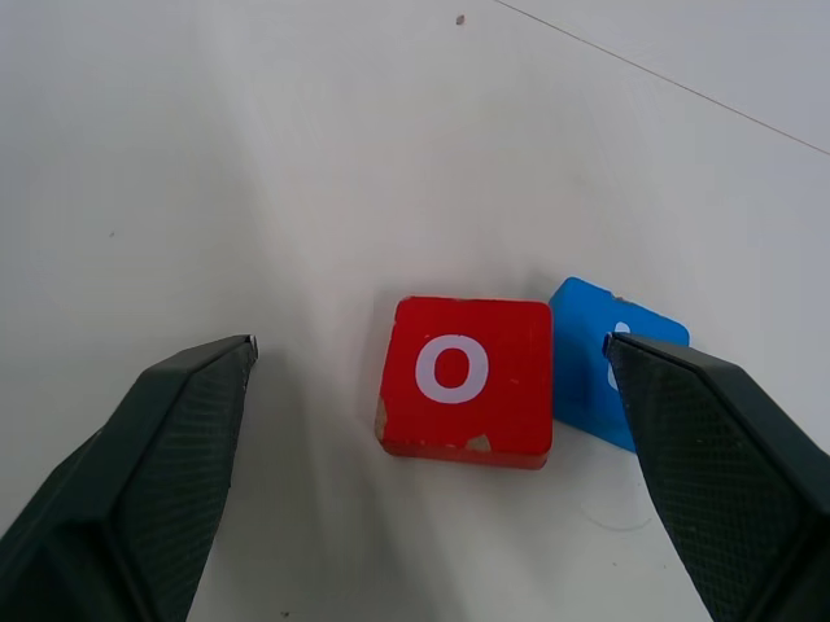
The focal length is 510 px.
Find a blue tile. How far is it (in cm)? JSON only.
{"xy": [599, 379], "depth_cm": 10.4}
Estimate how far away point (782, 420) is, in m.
0.07
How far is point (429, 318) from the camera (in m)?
0.10
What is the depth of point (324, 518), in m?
0.10
